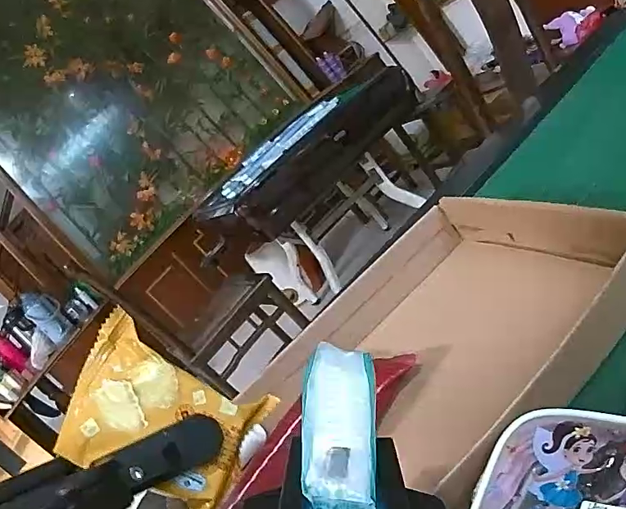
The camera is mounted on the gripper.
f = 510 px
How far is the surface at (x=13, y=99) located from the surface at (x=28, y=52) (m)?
Roughly 0.32 m.
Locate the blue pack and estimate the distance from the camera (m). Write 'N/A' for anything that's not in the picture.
(x=336, y=477), 0.09 m
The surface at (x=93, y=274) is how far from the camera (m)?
Roughly 2.78 m.
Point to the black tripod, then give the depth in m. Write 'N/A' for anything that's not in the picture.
N/A
